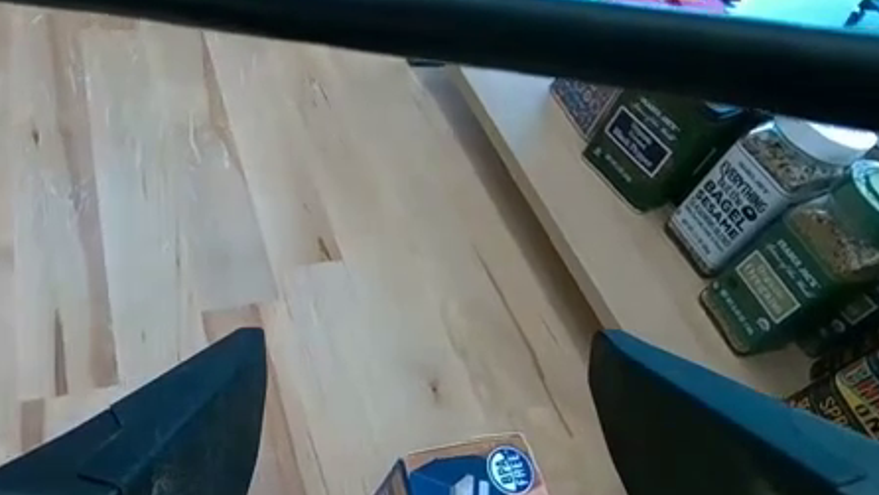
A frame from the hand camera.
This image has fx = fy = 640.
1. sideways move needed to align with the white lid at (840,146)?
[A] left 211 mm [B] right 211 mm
[B] right 211 mm
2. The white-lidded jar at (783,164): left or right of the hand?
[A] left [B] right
[B] right
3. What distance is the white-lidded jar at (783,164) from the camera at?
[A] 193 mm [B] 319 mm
[B] 319 mm
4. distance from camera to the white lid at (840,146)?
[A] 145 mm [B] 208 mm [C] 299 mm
[C] 299 mm
